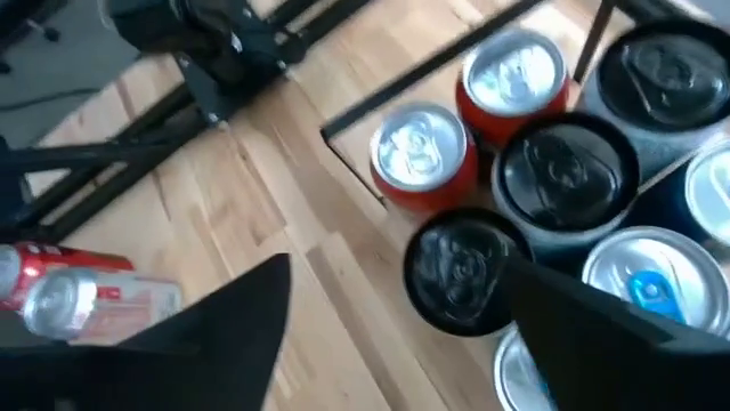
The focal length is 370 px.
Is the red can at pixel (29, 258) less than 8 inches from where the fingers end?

no

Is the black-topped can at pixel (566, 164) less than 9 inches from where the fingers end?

yes

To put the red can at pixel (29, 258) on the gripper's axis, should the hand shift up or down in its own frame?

down

